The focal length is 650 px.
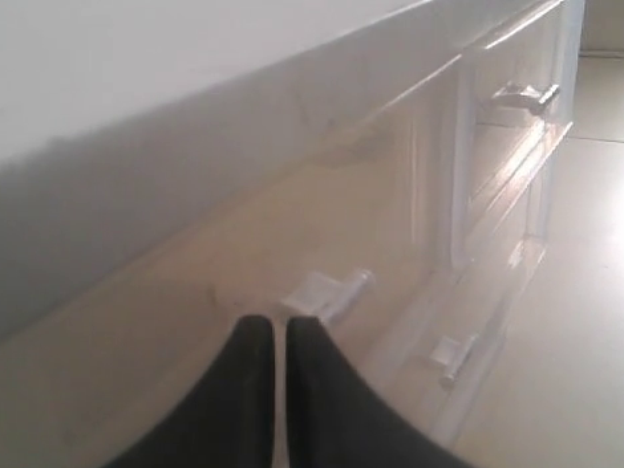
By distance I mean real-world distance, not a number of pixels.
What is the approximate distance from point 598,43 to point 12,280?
1.114 meters

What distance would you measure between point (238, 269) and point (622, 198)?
1.739 ft

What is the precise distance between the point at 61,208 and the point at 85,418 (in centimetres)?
3.8

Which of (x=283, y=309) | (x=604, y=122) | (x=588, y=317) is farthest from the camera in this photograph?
(x=604, y=122)

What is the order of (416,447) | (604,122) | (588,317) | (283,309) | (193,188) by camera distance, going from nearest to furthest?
(416,447)
(193,188)
(283,309)
(588,317)
(604,122)

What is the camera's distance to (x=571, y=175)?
631mm

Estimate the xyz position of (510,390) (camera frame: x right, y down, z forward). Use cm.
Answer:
(11.3, 8.9, 38.6)

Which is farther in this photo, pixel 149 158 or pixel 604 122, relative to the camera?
pixel 604 122

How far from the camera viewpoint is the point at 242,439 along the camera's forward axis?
0.245 feet

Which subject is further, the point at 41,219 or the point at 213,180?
the point at 213,180

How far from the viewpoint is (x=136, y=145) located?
0.297 feet

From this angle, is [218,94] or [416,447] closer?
[416,447]

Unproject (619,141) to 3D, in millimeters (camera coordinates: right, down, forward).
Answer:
(318, -97, 697)

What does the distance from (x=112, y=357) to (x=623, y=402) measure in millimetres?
342

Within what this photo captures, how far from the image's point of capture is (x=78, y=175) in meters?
0.083

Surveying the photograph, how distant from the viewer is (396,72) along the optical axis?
163 mm

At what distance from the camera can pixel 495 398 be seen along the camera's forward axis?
1.247 ft

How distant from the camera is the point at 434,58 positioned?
0.605 ft

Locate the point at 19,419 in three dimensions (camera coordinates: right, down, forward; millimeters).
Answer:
(-40, 25, 89)

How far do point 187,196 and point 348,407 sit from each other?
4.1cm

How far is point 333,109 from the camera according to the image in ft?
0.450

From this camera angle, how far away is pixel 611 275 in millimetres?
478

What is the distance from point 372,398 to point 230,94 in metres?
0.053
